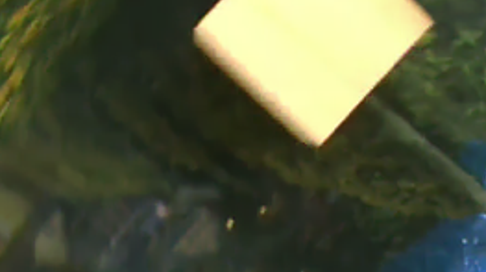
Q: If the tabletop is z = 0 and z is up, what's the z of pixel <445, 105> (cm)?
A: 0.0 centimetres
